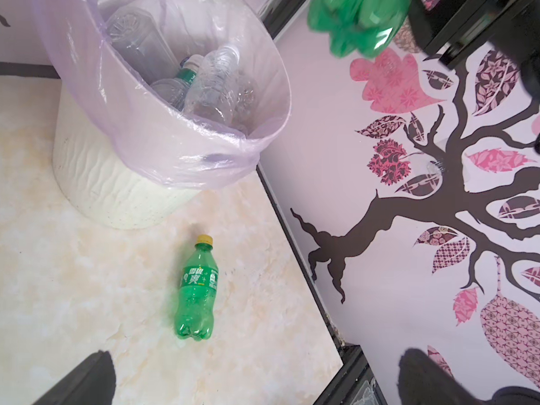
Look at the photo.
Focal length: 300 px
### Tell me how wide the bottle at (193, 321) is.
5.8 cm

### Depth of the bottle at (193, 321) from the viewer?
45.9 cm

